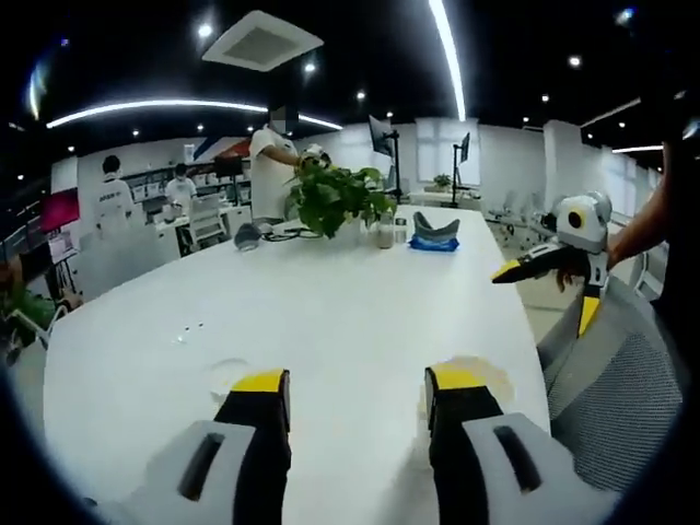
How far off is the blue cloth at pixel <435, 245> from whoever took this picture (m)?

0.760 m

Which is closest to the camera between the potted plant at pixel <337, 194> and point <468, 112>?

the potted plant at pixel <337, 194>

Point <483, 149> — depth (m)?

4.429 m

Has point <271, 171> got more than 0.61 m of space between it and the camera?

yes

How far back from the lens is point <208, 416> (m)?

0.199 m

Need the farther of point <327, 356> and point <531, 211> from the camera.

point <531, 211>

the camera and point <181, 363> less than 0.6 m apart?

yes

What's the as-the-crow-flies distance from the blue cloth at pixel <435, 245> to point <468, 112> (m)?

5.364 m

